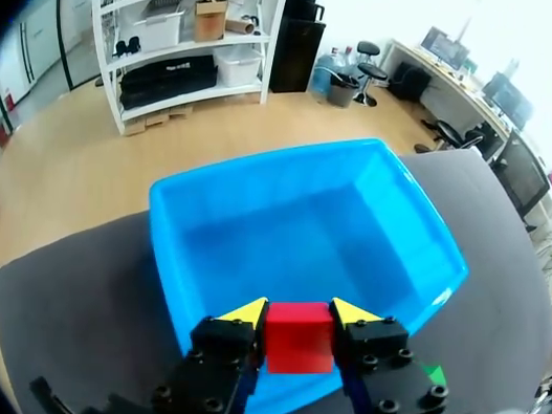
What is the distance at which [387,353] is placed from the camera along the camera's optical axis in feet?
0.191

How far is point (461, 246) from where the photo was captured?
237 mm

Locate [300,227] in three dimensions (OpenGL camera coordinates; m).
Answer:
(0.024, -0.021, -0.218)

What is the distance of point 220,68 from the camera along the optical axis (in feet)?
4.304

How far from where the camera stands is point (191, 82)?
1.254 m

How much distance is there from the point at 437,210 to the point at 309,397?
30.8 centimetres

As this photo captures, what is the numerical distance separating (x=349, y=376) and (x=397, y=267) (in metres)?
0.179

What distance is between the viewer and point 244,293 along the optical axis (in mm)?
176

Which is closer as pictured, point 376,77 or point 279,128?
point 279,128

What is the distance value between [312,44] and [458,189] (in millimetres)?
1621

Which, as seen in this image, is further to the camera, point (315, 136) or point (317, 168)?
point (315, 136)

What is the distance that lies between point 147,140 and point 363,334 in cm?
152.6

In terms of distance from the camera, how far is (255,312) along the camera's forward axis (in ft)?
0.304

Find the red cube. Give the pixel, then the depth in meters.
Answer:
[300,341], 0.087 meters

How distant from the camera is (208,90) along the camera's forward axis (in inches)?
53.19

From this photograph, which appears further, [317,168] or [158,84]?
[158,84]

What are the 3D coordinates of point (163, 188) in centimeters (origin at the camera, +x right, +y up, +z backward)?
(-8.0, 1.4, -14.2)

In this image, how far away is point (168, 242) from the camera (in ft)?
0.409
